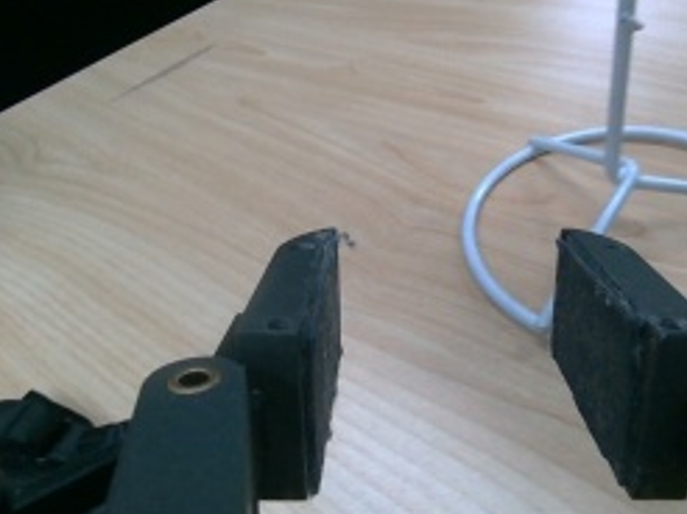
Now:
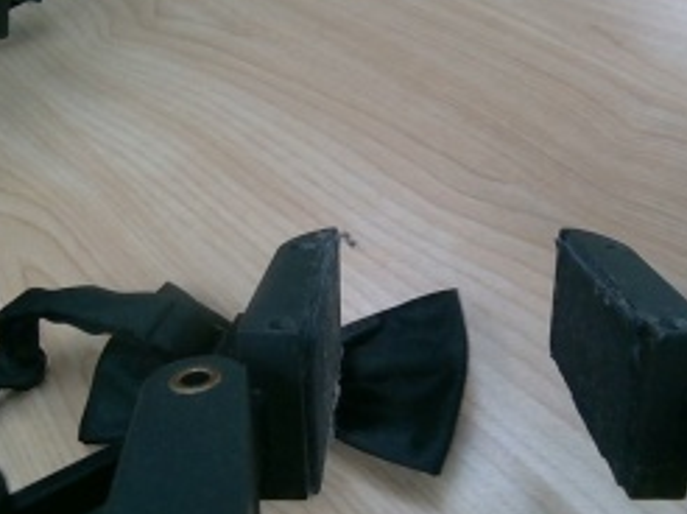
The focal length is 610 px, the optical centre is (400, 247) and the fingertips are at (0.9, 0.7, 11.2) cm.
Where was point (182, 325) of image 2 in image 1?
[34, 422]
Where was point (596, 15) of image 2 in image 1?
[388, 133]
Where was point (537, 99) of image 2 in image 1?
[336, 208]
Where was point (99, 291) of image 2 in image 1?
out of view
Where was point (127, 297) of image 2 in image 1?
out of view
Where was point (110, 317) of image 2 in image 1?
out of view
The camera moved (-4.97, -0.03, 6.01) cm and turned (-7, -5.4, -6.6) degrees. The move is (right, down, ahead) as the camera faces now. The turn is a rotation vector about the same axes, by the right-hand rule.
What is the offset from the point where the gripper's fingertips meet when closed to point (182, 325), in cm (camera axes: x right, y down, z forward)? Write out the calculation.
In image 1: (34, 422)
Lens distortion: small
With the camera's turn undone = (34, 422) rotated by (7, 5.4, 6.6) degrees = (103, 301)
Disparity in x = 103 - 182 = -79 px
Pixels from centre = 103 - 400 = -297 px
Depth = (focal length · move right - pixels from centre · move ahead) / disparity = (610 · (-4.97) - (-297) · 6.01) / (-79) = (-3031.7 - (-1784.97)) / (-79) = -1246.73 / (-79) = 15.8 cm
Right of the camera = (x - centre x) · depth / focal length = (182 - 400) · 15.8 / 610 = -5.6 cm
Down from the camera = (y - centre y) · depth / focal length = (325 - 247) · 15.8 / 610 = 2.0 cm
Offset = (right, down, depth) - fingertips = (-5.6, 2.0, 15.8) - (0.9, 0.7, 11.2) = (-6.5, 1.3, 4.6) cm
Would closing now pinch that exact spot? no
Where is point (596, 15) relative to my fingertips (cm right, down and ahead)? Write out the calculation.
In image 1: (388, 133)
Lens distortion: small
With the camera's turn undone = (388, 133) rotated by (7, 5.4, 6.6) degrees = (464, 56)
Disparity in x = 464 - 596 = -132 px
Pixels from centre = 464 - 400 = 64 px
Depth = (focal length · move right - pixels from centre · move ahead) / disparity = (610 · (-4.97) - 64 · 6.01) / (-132) = (-3031.7 - 384.64) / (-132) = -3416.34 / (-132) = 25.9 cm
Right of the camera ≈ 8.4 cm
Down from the camera ≈ -10.0 cm
Offset = (right, down, depth) - fingertips = (8.4, -10.0, 25.9) - (0.9, 0.7, 11.2) = (7.5, -10.7, 14.7) cm
Would closing now pinch that exact spot? no
